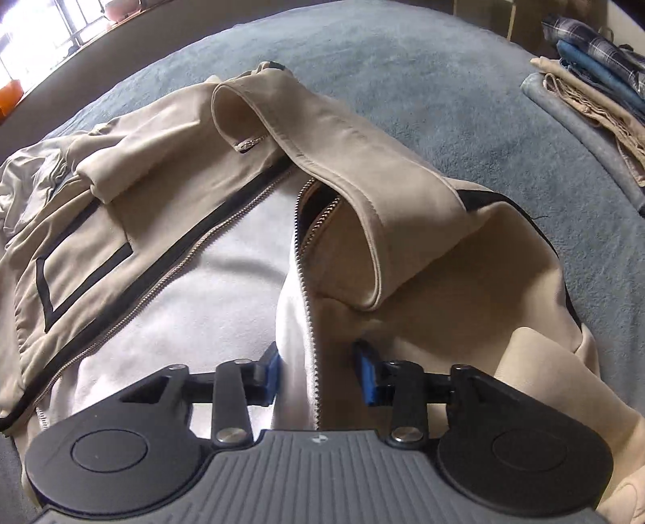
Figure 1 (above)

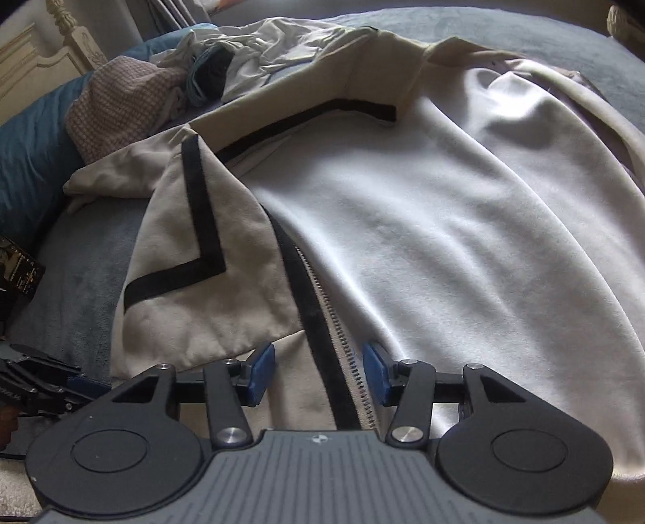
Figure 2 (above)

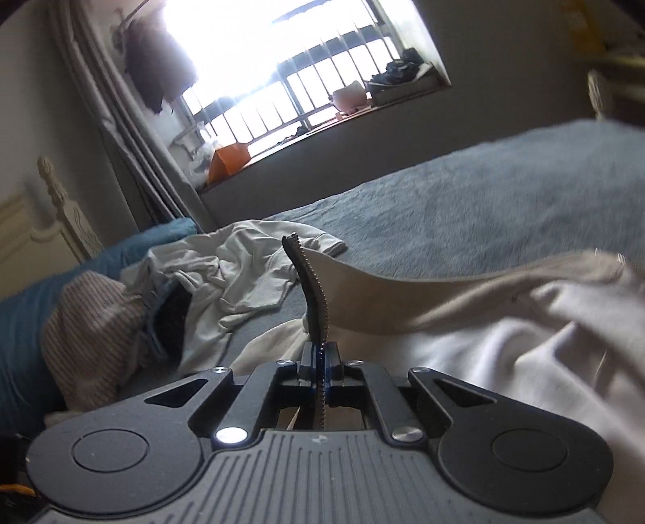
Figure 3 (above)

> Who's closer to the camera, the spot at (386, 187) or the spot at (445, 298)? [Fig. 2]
spot at (445, 298)
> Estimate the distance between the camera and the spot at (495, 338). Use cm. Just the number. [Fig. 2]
13.8
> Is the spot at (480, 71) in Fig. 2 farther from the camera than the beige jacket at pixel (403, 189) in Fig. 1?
Yes.
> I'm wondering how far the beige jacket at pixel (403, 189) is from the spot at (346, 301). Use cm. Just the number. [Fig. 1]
6.2
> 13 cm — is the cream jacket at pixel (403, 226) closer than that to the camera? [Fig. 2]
No.
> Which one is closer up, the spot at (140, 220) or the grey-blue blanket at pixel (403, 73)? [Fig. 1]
spot at (140, 220)
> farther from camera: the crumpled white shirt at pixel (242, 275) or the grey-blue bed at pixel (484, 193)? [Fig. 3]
crumpled white shirt
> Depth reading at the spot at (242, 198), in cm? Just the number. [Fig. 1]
22.3
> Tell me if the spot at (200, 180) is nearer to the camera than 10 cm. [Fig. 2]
No.
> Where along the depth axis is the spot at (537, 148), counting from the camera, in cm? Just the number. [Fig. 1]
21.8
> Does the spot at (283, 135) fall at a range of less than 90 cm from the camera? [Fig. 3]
No.
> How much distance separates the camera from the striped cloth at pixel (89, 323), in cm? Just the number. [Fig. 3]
45.3
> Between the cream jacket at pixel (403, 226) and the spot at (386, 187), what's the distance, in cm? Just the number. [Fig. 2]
3.9
